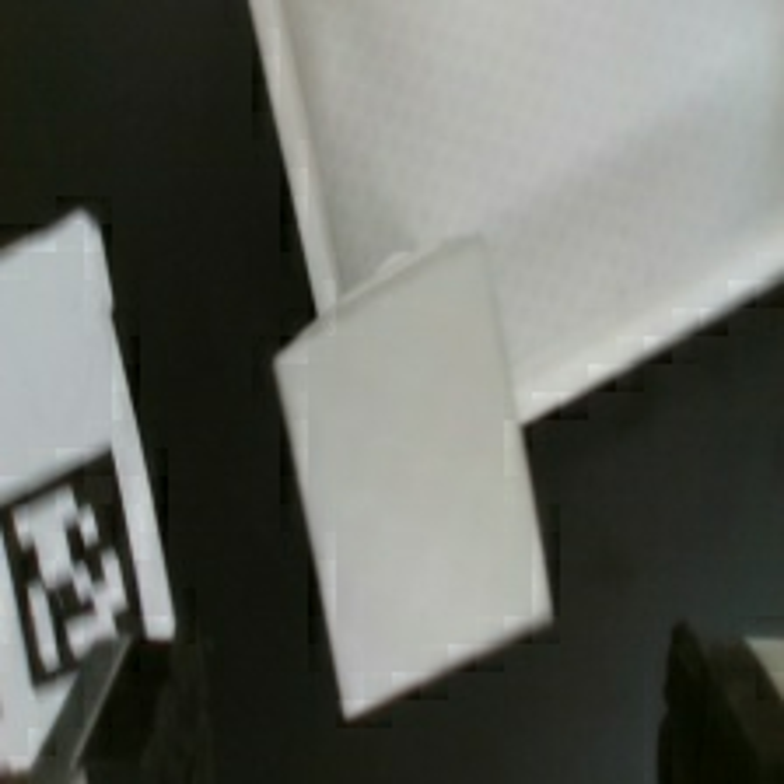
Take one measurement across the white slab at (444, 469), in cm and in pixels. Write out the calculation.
Physical size ≈ 3.1 cm
Endpoints: (303, 498), (522, 454)
Size in pixels = √((522 - 303)² + (498 - 454)²) = 223 px
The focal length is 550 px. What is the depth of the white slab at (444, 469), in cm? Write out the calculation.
Depth = focal length × physical size / size in pixels = 550 × 3.1 / 223 = 7.6 cm
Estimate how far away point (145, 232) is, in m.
0.205
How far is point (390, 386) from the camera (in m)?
0.076
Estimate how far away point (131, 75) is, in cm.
20.0
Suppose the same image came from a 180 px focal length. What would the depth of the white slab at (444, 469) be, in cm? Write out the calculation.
Depth = focal length × physical size / size in pixels = 180 × 3.1 / 223 = 2.5 cm
